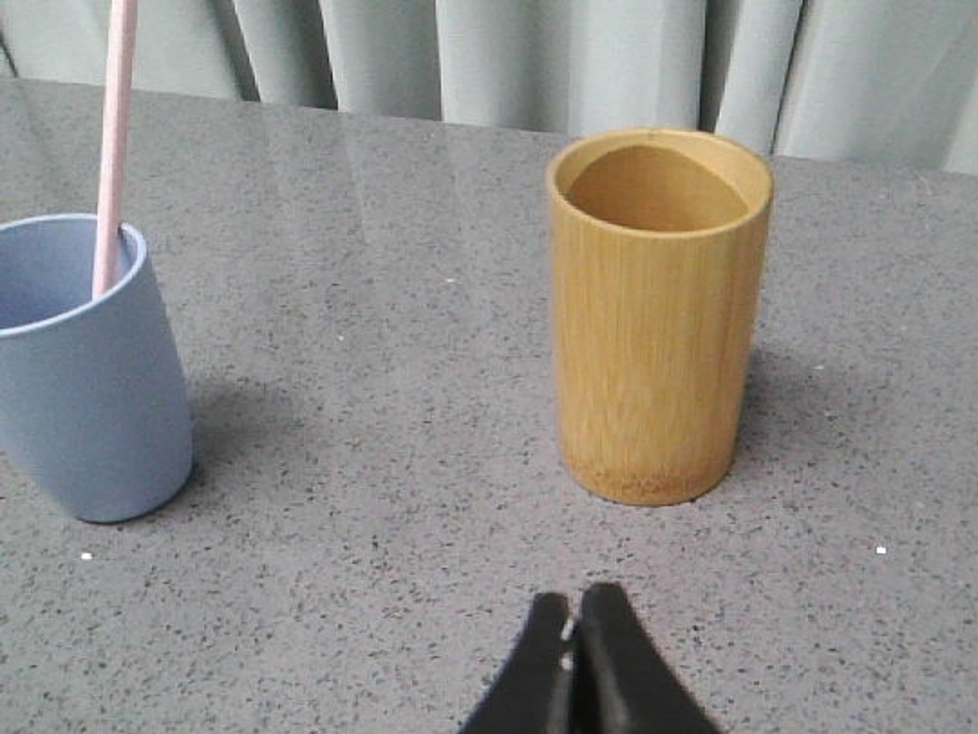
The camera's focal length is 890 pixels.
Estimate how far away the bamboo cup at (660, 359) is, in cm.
34.3
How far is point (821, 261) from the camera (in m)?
0.506
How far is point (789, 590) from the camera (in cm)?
33.2
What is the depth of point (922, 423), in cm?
40.2
